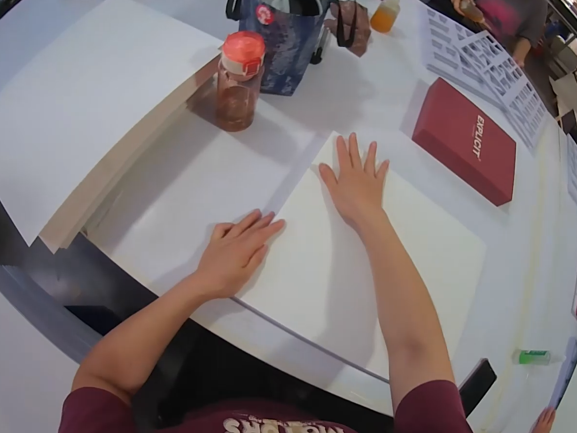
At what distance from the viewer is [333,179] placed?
0.494 m

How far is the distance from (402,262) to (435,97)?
1.543 ft

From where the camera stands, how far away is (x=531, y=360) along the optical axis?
52.3cm

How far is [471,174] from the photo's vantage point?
0.600 metres

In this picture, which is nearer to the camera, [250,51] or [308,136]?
[250,51]

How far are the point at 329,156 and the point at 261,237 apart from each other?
0.646 ft

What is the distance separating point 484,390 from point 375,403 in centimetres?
30.0

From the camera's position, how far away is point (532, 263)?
1.878ft

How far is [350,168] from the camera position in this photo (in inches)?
19.97

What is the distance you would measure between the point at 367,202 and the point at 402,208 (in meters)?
0.126

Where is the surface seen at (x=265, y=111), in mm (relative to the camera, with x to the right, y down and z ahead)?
(-48, -211, 579)

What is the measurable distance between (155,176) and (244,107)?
196 millimetres

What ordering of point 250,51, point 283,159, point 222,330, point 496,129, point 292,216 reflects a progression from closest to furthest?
point 250,51 → point 222,330 → point 292,216 → point 283,159 → point 496,129

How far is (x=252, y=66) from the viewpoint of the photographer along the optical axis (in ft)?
1.239

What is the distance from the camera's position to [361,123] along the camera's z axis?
616 millimetres

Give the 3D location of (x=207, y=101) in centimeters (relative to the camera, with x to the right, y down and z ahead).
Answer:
(-15.9, -22.3, 53.9)

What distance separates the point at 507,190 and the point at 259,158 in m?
0.600

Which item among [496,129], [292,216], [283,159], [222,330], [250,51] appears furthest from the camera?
[496,129]

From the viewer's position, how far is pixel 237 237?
451mm

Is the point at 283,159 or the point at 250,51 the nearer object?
the point at 250,51

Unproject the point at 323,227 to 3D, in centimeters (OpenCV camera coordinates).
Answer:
(5.6, 1.7, 48.3)

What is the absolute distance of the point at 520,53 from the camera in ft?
2.807

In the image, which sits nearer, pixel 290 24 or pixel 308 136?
pixel 290 24
